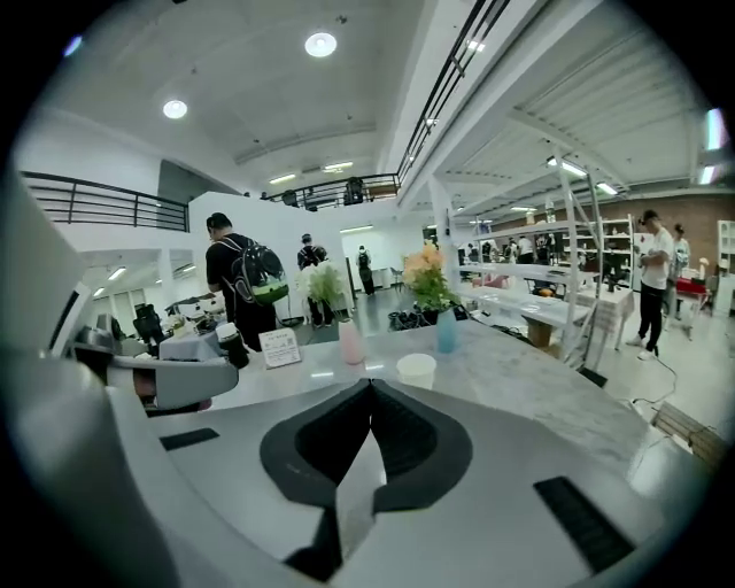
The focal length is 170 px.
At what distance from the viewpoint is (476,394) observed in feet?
0.93

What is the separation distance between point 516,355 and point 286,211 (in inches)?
165.27

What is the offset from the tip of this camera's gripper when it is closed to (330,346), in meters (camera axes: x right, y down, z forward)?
(-0.145, 0.122, 0.504)

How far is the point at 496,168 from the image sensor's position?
2522mm

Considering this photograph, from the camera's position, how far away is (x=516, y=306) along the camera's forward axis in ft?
5.75

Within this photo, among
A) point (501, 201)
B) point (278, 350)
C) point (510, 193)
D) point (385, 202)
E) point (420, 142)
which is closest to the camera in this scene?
point (278, 350)

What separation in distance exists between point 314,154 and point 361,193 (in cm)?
231.2

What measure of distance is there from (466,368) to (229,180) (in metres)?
7.52

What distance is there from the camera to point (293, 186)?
5140 millimetres

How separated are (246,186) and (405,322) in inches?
279.38

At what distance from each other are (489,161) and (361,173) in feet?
13.60

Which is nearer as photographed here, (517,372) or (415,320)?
(517,372)

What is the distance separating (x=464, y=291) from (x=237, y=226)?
191.39 inches

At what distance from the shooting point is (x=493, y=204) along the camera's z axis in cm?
187.1

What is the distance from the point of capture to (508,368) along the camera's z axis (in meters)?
0.32

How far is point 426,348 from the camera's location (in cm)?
49.3

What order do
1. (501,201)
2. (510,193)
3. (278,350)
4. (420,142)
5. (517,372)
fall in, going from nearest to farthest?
1. (517,372)
2. (278,350)
3. (510,193)
4. (501,201)
5. (420,142)

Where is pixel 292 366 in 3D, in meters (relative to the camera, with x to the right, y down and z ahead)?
(-0.250, 0.216, 0.496)

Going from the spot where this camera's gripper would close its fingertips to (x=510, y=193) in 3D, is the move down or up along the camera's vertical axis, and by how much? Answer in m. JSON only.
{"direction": "up", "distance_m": 1.167}

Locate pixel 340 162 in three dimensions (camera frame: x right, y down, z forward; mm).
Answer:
(-1052, -4558, 4904)

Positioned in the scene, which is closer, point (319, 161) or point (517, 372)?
point (517, 372)

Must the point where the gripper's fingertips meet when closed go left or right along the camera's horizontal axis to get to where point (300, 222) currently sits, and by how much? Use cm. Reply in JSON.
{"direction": "left", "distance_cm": 152.4}

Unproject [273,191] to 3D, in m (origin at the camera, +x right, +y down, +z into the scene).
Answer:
(-3.480, -3.806, 5.112)

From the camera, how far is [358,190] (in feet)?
15.67

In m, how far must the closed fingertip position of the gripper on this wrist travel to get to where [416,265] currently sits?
0.35

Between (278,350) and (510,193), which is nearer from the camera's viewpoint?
(278,350)

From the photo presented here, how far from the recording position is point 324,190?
469.8 cm
